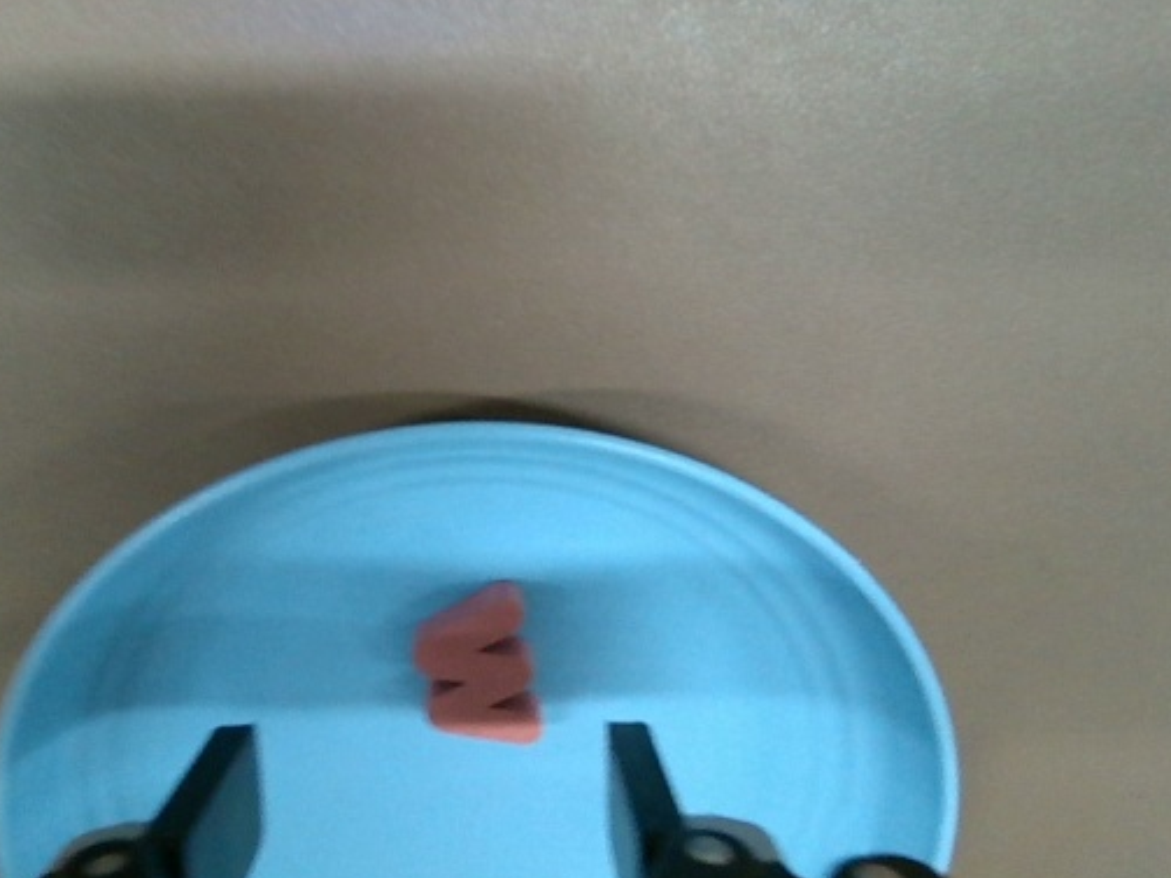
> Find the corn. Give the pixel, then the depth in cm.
I'd need a view that shows the corn, and this one doesn't.
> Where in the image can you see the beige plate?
There isn't a beige plate in this view.
